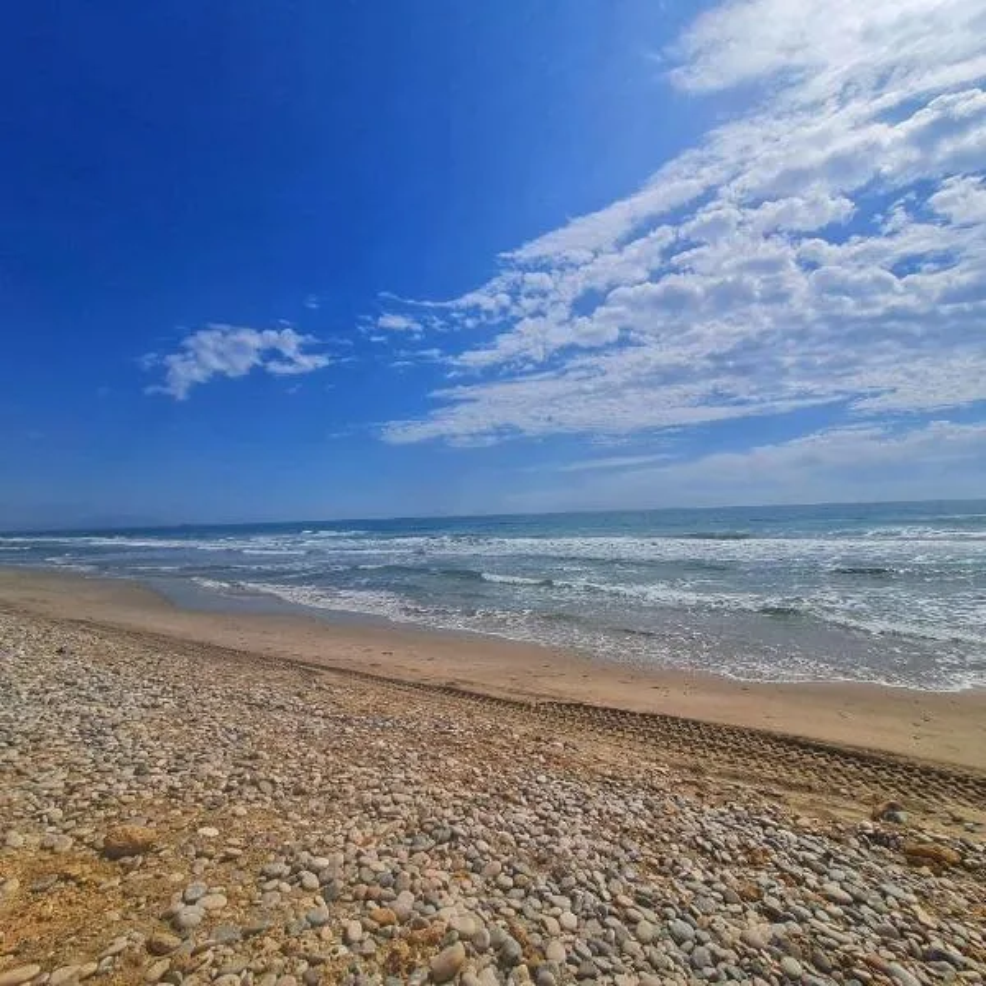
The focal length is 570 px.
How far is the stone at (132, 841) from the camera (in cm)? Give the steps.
Opposite edges: (101, 847), (156, 837)
True span ≈ 37.1 cm
Apparent span = √((156 - 101)² + (847 - 837)²) = 56 px
Depth = focal length · true span / apparent span = 570 · 37.1 / 56 = 377.6 cm
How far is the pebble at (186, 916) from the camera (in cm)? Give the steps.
Opposite edges: (171, 918), (204, 918)
True span ≈ 18.2 cm
Apparent span = 204 - 171 = 33 px
Depth = focal length · true span / apparent span = 570 · 18.2 / 33 = 314.4 cm
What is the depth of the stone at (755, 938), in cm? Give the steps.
Opposite edges: (740, 937), (768, 937)
True span ≈ 15.9 cm
Apparent span = 768 - 740 = 28 px
Depth = focal length · true span / apparent span = 570 · 15.9 / 28 = 323.7 cm
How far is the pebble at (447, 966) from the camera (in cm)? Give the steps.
Opposite edges: (430, 980), (464, 946)
True span ≈ 24.7 cm
Apparent span = √((464 - 430)² + (980 - 946)²) = 48 px
Depth = focal length · true span / apparent span = 570 · 24.7 / 48 = 293.3 cm
